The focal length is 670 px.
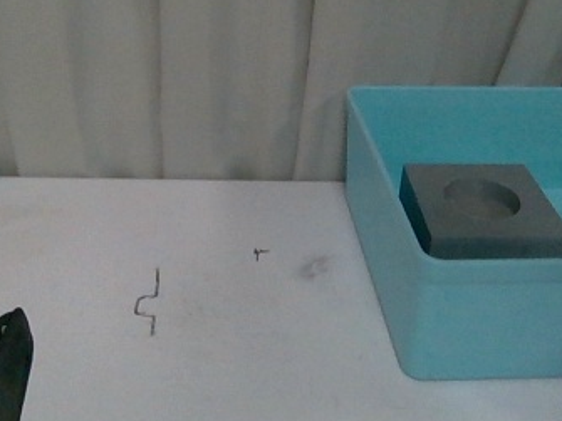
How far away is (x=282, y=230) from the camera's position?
56.2 centimetres

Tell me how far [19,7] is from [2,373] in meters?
0.471

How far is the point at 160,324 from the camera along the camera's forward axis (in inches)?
18.36

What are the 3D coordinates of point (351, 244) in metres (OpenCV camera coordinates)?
(0.056, 0.027, 0.552)

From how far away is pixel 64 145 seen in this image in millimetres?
586

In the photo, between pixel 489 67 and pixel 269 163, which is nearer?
pixel 489 67

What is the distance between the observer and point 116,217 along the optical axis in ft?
1.853

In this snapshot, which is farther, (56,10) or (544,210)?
(56,10)

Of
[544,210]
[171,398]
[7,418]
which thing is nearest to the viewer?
[7,418]

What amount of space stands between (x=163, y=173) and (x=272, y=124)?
0.113 m

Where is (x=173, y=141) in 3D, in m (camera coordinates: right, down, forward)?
(-0.096, -0.061, 0.590)

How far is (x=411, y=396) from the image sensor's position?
42.8cm

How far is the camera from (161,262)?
20.49 inches

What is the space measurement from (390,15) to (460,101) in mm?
102

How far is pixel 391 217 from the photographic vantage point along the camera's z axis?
43.4 cm

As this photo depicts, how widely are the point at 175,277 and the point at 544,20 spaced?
35.6 centimetres

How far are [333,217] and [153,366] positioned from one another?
217 mm

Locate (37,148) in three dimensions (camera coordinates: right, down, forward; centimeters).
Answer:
(-22.0, -5.6, 58.7)

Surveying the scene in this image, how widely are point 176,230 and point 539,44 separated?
334 mm

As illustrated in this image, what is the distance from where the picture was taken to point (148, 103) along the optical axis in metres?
0.568

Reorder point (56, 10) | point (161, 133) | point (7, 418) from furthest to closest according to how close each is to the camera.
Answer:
1. point (161, 133)
2. point (56, 10)
3. point (7, 418)

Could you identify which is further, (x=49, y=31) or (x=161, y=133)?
(x=161, y=133)

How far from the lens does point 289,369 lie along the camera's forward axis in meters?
0.439
